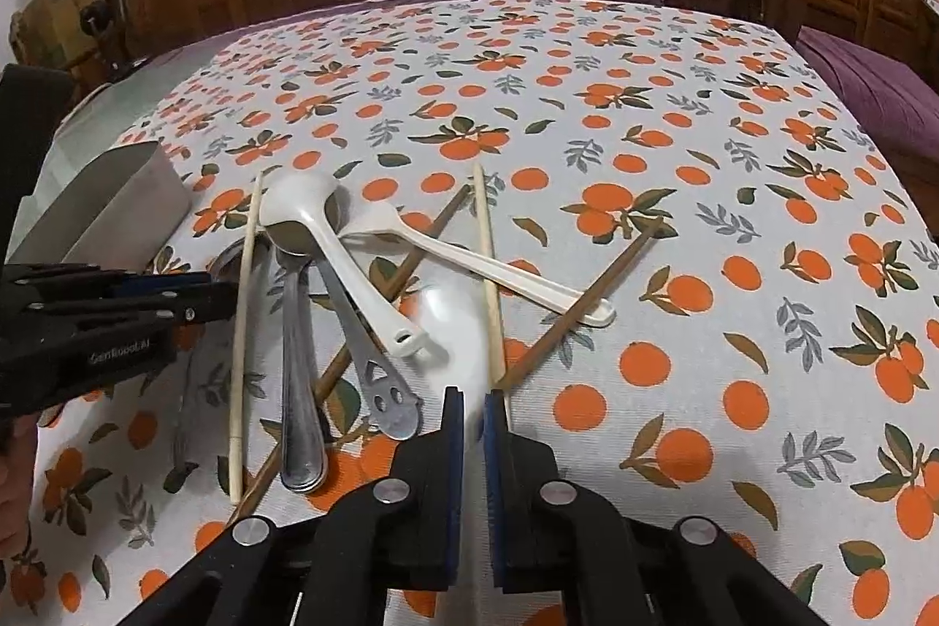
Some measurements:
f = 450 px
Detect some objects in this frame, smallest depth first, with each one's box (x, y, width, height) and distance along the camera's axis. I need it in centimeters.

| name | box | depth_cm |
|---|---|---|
| wooden chopstick | [227, 184, 245, 340] | 14.6 |
| metal spoon | [277, 244, 51, 249] | 15.1 |
| metal spoon | [316, 258, 105, 182] | 16.4 |
| wooden chopstick | [229, 172, 35, 333] | 16.9 |
| wooden chopstick | [492, 226, 163, 166] | 17.4 |
| wooden chopstick | [472, 159, 39, 268] | 18.7 |

